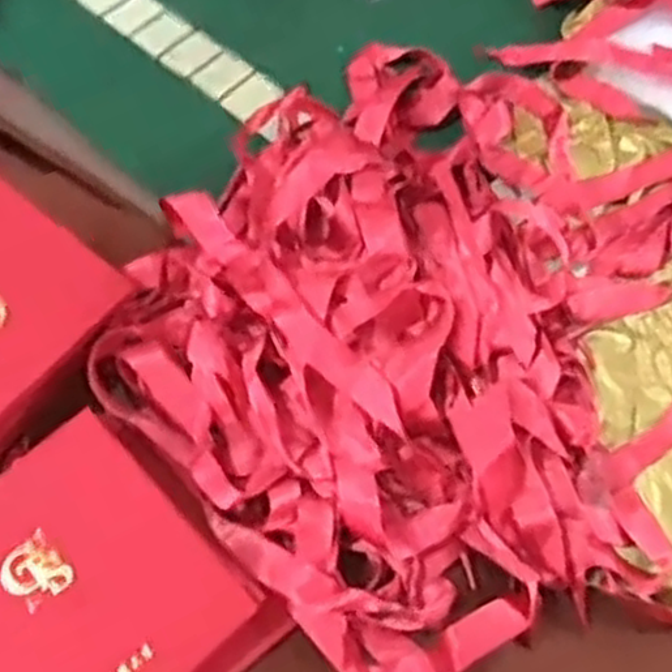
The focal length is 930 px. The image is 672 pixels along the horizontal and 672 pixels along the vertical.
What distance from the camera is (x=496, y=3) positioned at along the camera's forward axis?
82.8 centimetres

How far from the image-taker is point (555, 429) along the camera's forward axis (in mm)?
493

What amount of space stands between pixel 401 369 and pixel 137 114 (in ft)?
0.96

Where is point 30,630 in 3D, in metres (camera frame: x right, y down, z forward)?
(-0.146, 0.141, 0.449)

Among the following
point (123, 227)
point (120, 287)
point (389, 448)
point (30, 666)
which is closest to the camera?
point (30, 666)

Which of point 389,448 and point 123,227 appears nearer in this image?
point 389,448

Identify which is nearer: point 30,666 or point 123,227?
point 30,666

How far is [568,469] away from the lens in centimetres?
49.7

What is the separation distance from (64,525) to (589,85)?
0.44 meters

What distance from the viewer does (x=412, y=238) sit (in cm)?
53.6

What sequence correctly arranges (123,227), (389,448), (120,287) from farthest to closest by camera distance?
(123,227)
(120,287)
(389,448)

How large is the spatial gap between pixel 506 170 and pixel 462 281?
12.5 cm

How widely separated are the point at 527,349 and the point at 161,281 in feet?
0.74

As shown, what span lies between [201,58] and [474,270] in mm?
295

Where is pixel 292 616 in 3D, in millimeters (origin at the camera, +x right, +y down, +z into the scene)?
(-22, 142, 471)

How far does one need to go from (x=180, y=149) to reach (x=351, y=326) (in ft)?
0.73

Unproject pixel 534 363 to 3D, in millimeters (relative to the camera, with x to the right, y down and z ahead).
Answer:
(110, 15, 510)

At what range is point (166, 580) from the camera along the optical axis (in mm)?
464

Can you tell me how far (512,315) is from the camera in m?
0.52

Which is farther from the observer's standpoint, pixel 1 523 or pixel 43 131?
pixel 43 131

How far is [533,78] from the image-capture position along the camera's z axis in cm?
65.5

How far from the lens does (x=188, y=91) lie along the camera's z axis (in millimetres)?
657

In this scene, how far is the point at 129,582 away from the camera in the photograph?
46.3 cm
